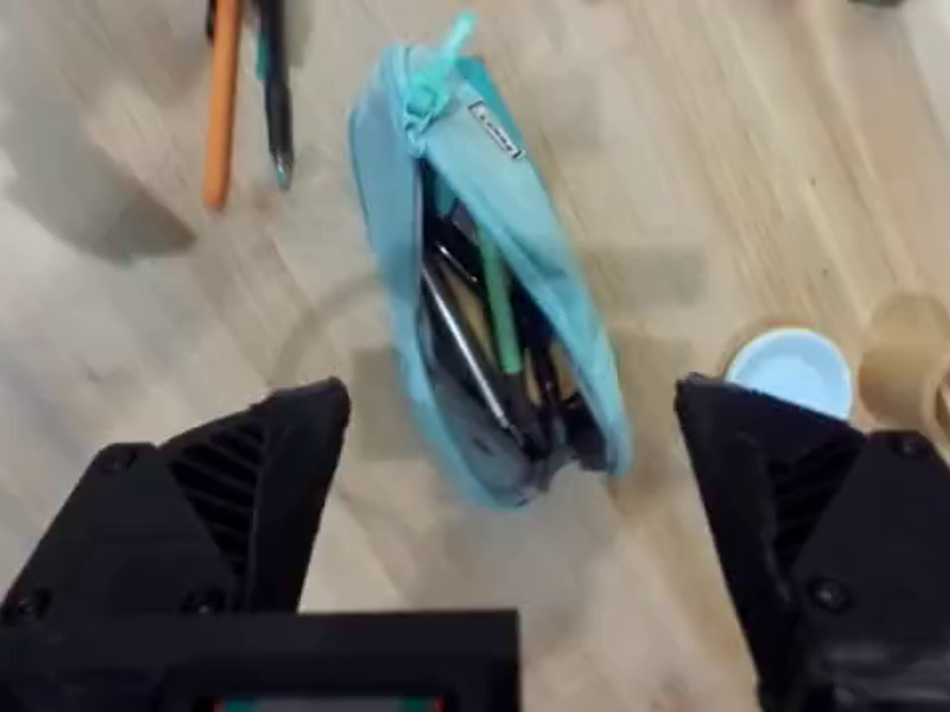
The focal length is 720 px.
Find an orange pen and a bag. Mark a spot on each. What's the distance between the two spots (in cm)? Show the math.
Orange pen: at (228, 89), depth ≈ 36.6 cm
Bag: at (434, 139), depth ≈ 29.3 cm
Offset across the image ≈ 12.1 cm
Depth offset = 36.6 − 29.3 = 7.3 cm
Distance = √(offset across the image² + depth offset²) = √(12.1² + 7.3²) = 14.1 cm
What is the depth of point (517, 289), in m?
0.371
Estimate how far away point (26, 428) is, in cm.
38.9
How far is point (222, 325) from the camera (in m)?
0.392
